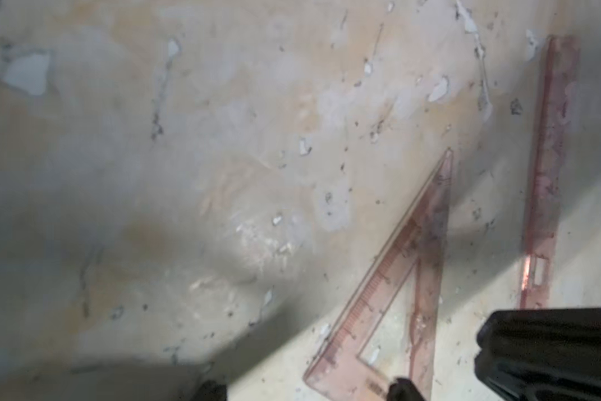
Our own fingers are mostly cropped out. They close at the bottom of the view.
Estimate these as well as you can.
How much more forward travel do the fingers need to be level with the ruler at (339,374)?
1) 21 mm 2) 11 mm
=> 1)
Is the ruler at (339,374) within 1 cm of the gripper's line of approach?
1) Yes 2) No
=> 2)
